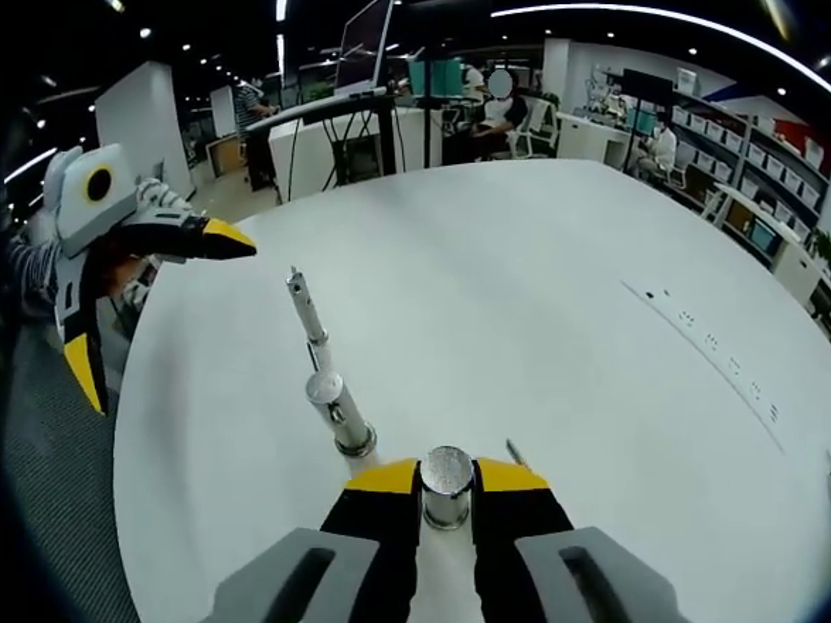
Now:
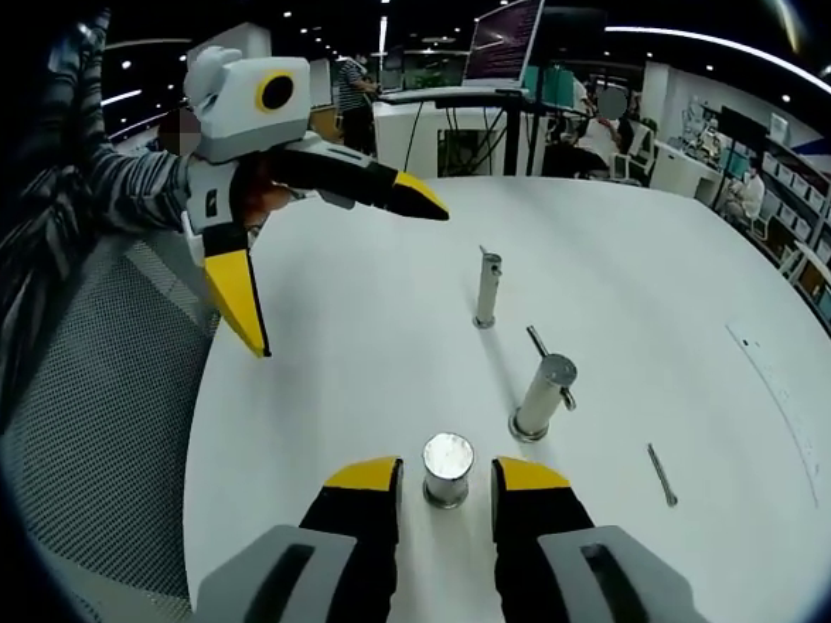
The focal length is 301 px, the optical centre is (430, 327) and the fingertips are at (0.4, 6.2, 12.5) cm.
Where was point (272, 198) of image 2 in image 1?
[124, 270]
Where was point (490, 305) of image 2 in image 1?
[314, 322]
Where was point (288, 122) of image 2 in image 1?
[116, 204]
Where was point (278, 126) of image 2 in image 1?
[109, 211]
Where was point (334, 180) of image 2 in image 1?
[163, 242]
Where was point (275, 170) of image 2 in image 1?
[122, 244]
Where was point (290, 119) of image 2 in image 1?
[117, 201]
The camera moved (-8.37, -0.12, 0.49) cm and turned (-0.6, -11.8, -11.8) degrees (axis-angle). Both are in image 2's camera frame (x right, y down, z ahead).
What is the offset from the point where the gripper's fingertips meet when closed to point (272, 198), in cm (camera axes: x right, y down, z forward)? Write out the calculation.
Match in image 1: (124, 270)
Lens distortion: too large to triangulate
Depth: about 17.8 cm
Right of the camera: about -11.2 cm
Down from the camera: about -9.2 cm
Offset = (right, down, depth) - fingertips = (-11.2, -9.2, 17.8) - (0.4, 6.2, 12.5) = (-11.6, -15.4, 5.3) cm
If I closed now, would that point be between the fingertips? no
